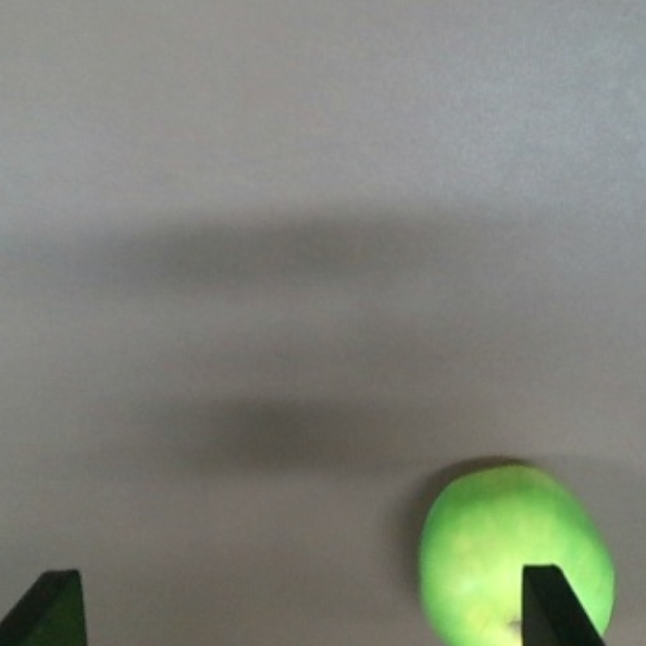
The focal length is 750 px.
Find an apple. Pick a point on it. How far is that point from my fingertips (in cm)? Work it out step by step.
Where the fingertips would meet: at (303, 581), depth ≈ 16.4 cm
Apple: at (504, 518), depth ≈ 28.5 cm
Forward = object depth - fingertip depth = 28.5 - 16.4 = 12.1 cm
Right of the fingertips ≈ 6.9 cm
Down from the fingertips ≈ 2.0 cm
Straight-line distance = √(forward² + right² + down²) = √(12.1² + 6.9² + 2.0²) = 14.1 cm
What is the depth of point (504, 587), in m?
0.275
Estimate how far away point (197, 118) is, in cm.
32.5
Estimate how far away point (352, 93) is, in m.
0.314
